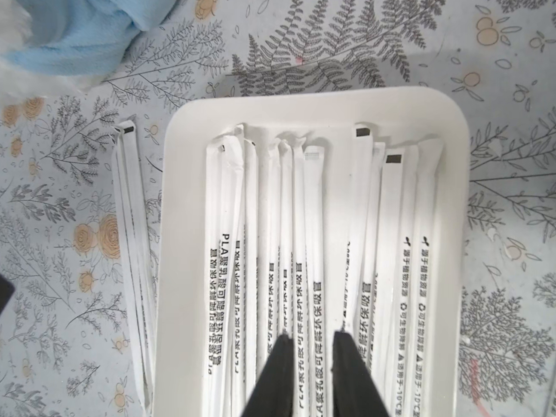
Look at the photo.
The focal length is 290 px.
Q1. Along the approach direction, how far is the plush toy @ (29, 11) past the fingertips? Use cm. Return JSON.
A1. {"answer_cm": 11.9}

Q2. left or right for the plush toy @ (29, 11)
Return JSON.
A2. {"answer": "left"}

